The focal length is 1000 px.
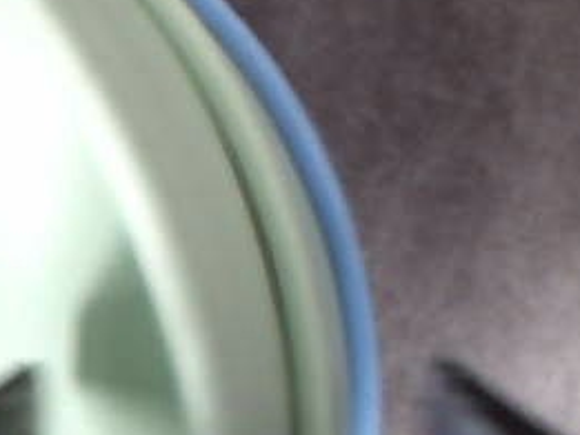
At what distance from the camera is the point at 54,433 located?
14.3cm

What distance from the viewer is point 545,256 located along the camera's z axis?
160 mm

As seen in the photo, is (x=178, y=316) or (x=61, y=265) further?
(x=61, y=265)

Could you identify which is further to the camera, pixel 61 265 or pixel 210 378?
pixel 61 265

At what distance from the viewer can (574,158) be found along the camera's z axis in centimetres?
15.7

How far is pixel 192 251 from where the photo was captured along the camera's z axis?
0.085m

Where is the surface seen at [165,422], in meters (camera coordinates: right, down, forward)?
(-0.017, 0.028, 0.134)

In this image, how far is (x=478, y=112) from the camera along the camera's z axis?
159mm

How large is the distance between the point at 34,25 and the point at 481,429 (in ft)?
0.217

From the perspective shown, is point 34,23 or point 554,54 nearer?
point 34,23

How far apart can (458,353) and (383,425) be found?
1.8 centimetres

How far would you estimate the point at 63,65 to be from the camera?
0.078 meters

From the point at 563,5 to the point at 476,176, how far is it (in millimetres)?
29

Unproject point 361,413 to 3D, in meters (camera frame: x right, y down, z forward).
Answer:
(0.008, 0.023, 0.117)

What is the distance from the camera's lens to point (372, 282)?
0.549ft

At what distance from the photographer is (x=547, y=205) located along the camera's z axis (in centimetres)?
15.9

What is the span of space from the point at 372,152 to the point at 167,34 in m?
0.068

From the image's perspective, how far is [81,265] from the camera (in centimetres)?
13.7

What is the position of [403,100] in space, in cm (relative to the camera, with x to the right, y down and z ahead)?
(1.8, -1.9, 16.1)

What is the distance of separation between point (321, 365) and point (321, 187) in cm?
2.5

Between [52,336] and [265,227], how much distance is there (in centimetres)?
5.3
